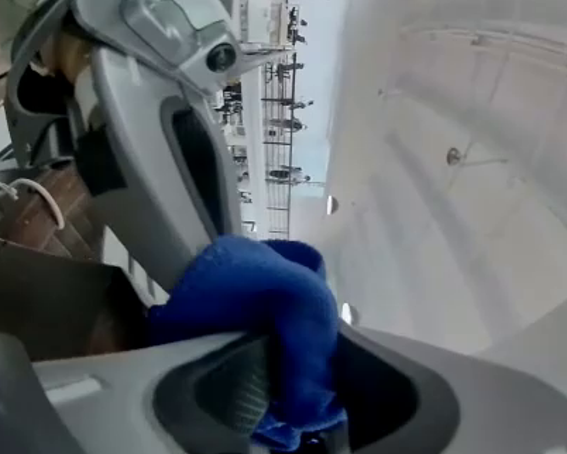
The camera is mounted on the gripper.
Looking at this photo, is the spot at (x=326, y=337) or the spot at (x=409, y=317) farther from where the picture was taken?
The spot at (x=409, y=317).

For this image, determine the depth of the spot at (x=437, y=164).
~2.583 metres.

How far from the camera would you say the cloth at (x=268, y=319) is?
~0.088 metres.

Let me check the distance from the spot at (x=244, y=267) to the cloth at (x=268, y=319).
~0.027 metres.

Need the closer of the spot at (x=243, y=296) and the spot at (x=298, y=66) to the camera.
The spot at (x=243, y=296).

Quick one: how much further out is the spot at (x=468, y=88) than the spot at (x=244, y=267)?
~1.732 metres.

